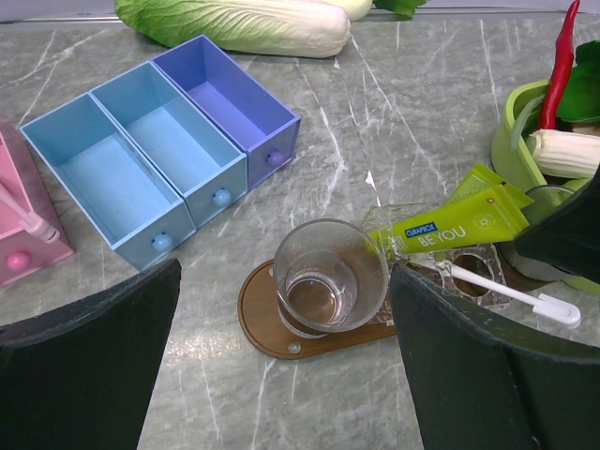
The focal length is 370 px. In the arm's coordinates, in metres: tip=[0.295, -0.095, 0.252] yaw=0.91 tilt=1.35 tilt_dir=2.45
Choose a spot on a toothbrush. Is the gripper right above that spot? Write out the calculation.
Toothbrush: pixel (32, 222)
Going straight down, the gripper lands at: (263, 349)
Error right in the image ≈ -0.200 m
Error up in the image ≈ 0.086 m
Image right, in the arm's axes = (cos(yaw), sin(yaw)) = (cos(0.91), sin(0.91)) = (0.614, 0.790)
Image up, in the arm's axes = (-sin(yaw), cos(yaw)) = (-0.790, 0.614)
Move = error right * image right + error up * image up = -0.200 * (0.614, 0.790) + 0.086 * (-0.790, 0.614) = (-0.191, -0.105) m
Target = tip + move = (0.295, -0.095) + (-0.191, -0.105) = (0.104, -0.200) m
Distance to move = sqrt((-0.191)^2 + (-0.105)^2) = 0.218 m
Lined up (within 0.02 m)? 0.218 >= 0.02, so no
